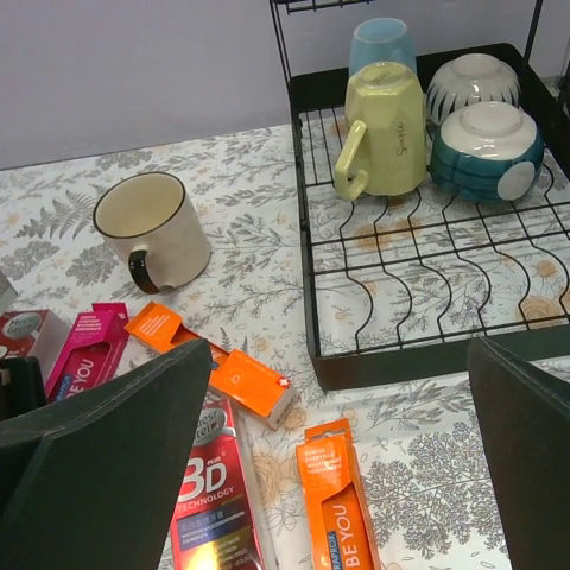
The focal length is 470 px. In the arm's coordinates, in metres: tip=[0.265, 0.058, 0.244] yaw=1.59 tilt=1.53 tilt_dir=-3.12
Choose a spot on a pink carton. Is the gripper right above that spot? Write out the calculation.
Pink carton: pixel (96, 341)
Spot straight below the gripper: (377, 515)
Gap right in the image ≈ -0.242 m
Gap up in the image ≈ 0.139 m
Image right, in the arm's axes = (cos(yaw), sin(yaw)) = (cos(1.59), sin(1.59)) = (-0.019, 1.000)
Image up, in the arm's axes = (-sin(yaw), cos(yaw)) = (-1.000, -0.019)
Move = gap right × image right + gap up × image up = -0.242 × (-0.019, 1.000) + 0.139 × (-1.000, -0.019) = (-0.134, -0.245) m
Target = tip + move = (0.265, 0.058) + (-0.134, -0.245) = (0.131, -0.187) m
Length of the move = √((-0.134)² + (-0.245)²) = 0.279 m
Lined up (within 0.02 m)? 0.279 ≥ 0.02, so no
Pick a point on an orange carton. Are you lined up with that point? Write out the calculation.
Orange carton: pixel (329, 468)
Spot straight below the gripper: (377, 515)
Gap right in the image ≈ -0.032 m
Gap up in the image ≈ 0.026 m
Image right, in the arm's axes = (cos(yaw), sin(yaw)) = (cos(1.59), sin(1.59)) = (-0.019, 1.000)
Image up, in the arm's axes = (-sin(yaw), cos(yaw)) = (-1.000, -0.019)
Move = gap right × image right + gap up × image up = -0.032 × (-0.019, 1.000) + 0.026 × (-1.000, -0.019) = (-0.025, -0.032) m
Target = tip + move = (0.265, 0.058) + (-0.025, -0.032) = (0.240, 0.026) m
Length of the move = √((-0.025)² + (-0.032)²) = 0.041 m
Lined up (within 0.02 m)? 0.041 ≥ 0.02, so no
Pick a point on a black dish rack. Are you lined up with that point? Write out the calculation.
Black dish rack: pixel (384, 238)
Spot straight below the gripper: (377, 515)
Gap right in the image ≈ 0.018 m
Gap up in the image ≈ 0.260 m
Image right, in the arm's axes = (cos(yaw), sin(yaw)) = (cos(1.59), sin(1.59)) = (-0.019, 1.000)
Image up, in the arm's axes = (-sin(yaw), cos(yaw)) = (-1.000, -0.019)
Move = gap right × image right + gap up × image up = 0.018 × (-0.019, 1.000) + 0.260 × (-1.000, -0.019) = (-0.260, 0.013) m
Target = tip + move = (0.265, 0.058) + (-0.260, 0.013) = (0.005, 0.071) m
Length of the move = √((-0.260)² + 0.013²) = 0.260 m
Lined up (within 0.02 m)? 0.260 ≥ 0.02, so no
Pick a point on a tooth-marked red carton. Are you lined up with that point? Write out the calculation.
Tooth-marked red carton: pixel (217, 529)
Spot straight below the gripper: (377, 515)
Gap right in the image ≈ -0.103 m
Gap up in the image ≈ -0.015 m
Image right, in the arm's axes = (cos(yaw), sin(yaw)) = (cos(1.59), sin(1.59)) = (-0.019, 1.000)
Image up, in the arm's axes = (-sin(yaw), cos(yaw)) = (-1.000, -0.019)
Move = gap right × image right + gap up × image up = -0.103 × (-0.019, 1.000) + (-0.015) × (-1.000, -0.019) = (0.017, -0.103) m
Target = tip + move = (0.265, 0.058) + (0.017, -0.103) = (0.282, -0.045) m
Length of the move = √(0.017² + (-0.103)²) = 0.104 m
Lined up (within 0.02 m)? 0.104 ≥ 0.02, so no
